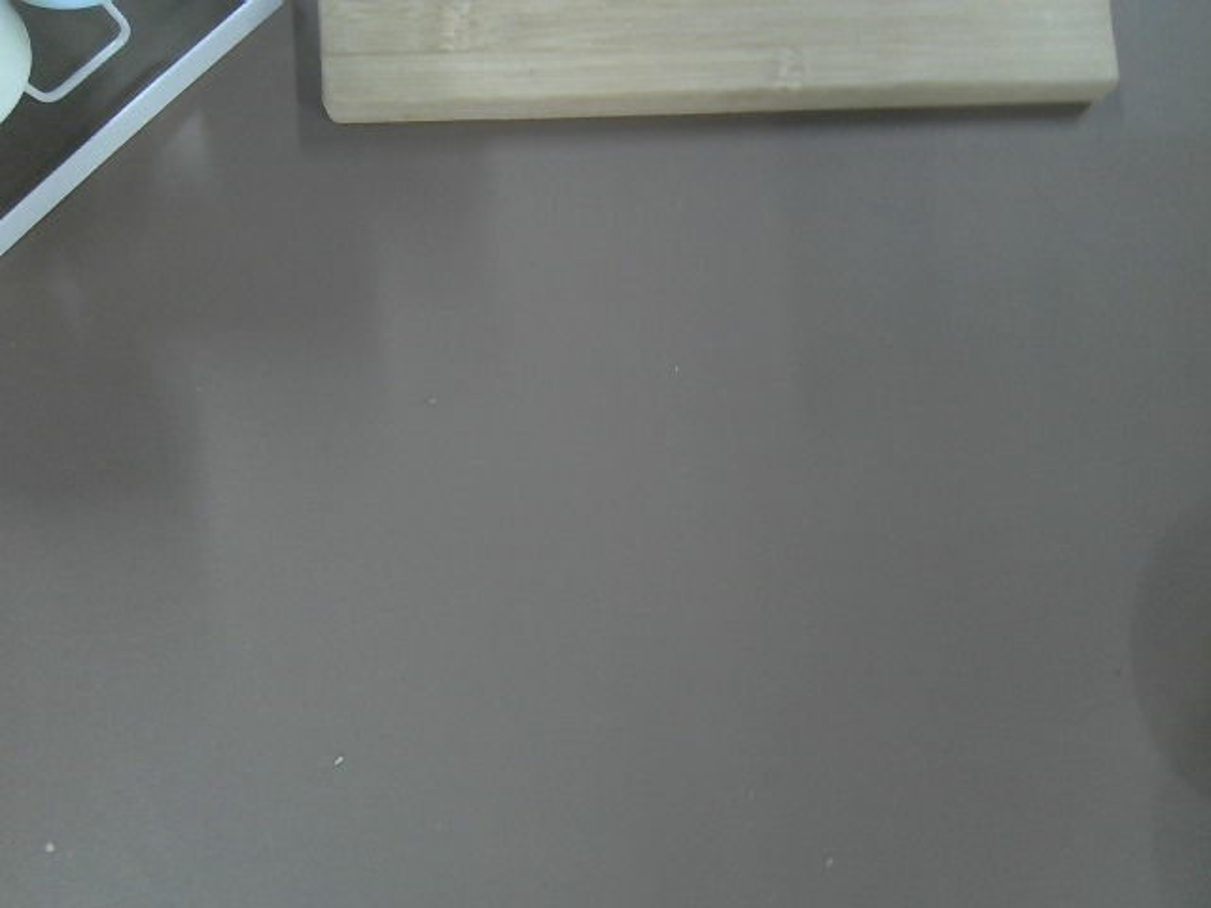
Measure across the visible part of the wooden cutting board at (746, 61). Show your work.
Real size ≈ 32.8 cm
Edges: (320, 61), (1117, 61)
Size in pixels = 1117 - 320 = 797 px
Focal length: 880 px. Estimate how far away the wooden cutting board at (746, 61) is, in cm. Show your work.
Distance from the camera = focal length * real size / size in pixels = 880 * 32.8 / 797 = 36.2 cm
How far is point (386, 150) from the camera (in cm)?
35.6
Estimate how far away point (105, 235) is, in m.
0.343
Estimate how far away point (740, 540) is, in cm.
35.5
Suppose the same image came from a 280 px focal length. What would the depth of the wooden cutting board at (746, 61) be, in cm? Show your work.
Distance from the camera = focal length * real size / size in pixels = 280 * 32.8 / 797 = 11.5 cm
